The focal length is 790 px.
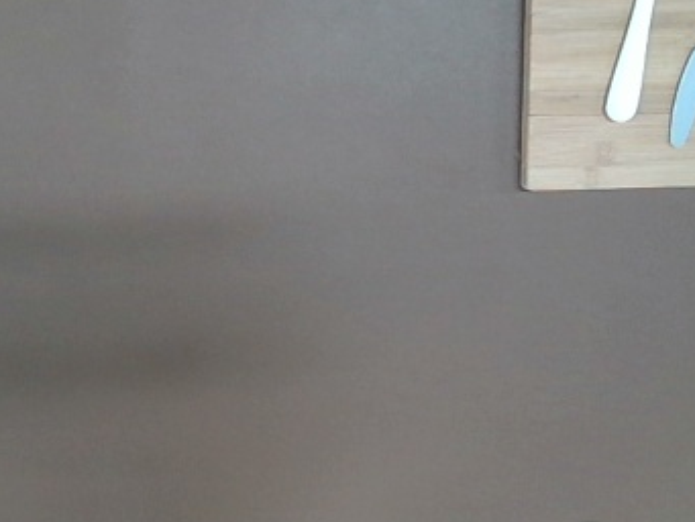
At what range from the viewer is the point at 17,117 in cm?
57.1

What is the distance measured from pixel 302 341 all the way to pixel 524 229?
0.629ft

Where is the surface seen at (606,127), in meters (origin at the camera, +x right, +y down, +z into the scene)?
(0.189, -0.098, 0.595)

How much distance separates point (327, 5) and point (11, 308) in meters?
0.333

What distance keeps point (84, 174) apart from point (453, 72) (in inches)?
11.20

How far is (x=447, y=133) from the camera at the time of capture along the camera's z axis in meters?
0.598

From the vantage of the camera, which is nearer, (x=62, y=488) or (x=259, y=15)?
(x=259, y=15)

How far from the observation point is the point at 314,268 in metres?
0.609

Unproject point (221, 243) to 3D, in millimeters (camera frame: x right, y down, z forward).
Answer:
(-97, -13, 600)

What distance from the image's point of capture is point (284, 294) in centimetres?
61.2

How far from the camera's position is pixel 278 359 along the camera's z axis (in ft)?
2.038

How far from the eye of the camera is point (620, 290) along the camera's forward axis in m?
0.631

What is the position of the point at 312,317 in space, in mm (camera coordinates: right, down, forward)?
(-28, 44, 617)

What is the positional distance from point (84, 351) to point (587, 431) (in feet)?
1.347

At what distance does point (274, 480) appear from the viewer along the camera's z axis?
2.102 ft

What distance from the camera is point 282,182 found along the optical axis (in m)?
0.595

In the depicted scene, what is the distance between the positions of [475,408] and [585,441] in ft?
0.316

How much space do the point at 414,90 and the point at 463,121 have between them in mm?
43

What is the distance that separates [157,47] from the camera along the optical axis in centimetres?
57.0

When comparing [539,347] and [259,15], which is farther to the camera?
[539,347]

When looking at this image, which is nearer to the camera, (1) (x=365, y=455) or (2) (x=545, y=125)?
(2) (x=545, y=125)
